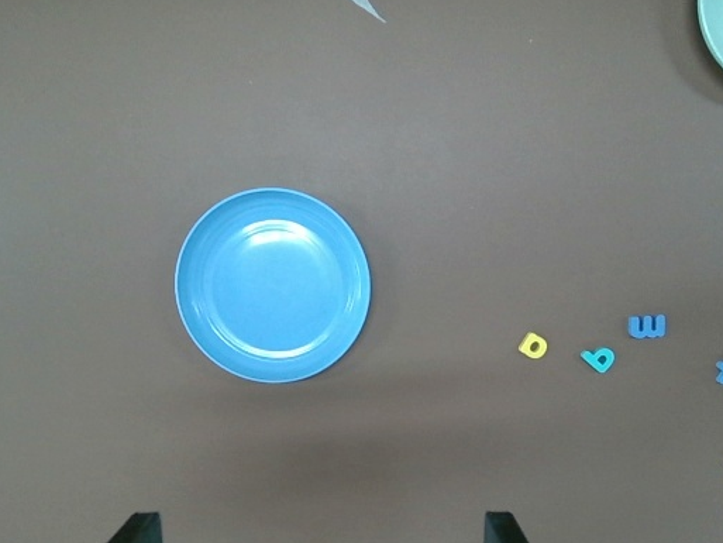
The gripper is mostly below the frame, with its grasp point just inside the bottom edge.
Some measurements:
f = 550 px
Alignment to the blue plate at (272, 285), two components please: lateral and vertical. (in mm) Format: JSON Count right and up as positive. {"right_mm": -81, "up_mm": 60}
How far does the arm still need to advance before the fingertips are even with the blue plate? (in mm) Format: JSON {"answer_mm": 413}
